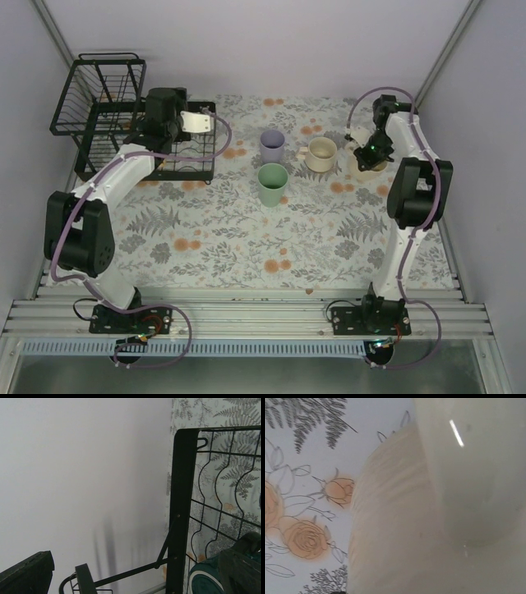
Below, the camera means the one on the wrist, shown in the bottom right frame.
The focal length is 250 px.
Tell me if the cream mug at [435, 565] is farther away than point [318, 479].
no
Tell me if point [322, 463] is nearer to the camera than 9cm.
no
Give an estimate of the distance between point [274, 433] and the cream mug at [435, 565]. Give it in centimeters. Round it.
11cm
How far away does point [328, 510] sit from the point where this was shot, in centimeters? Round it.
15cm
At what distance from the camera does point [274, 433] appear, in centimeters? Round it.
13cm
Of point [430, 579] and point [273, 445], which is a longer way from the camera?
point [273, 445]
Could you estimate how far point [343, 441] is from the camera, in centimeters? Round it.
14cm
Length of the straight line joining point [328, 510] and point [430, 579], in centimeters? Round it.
10cm
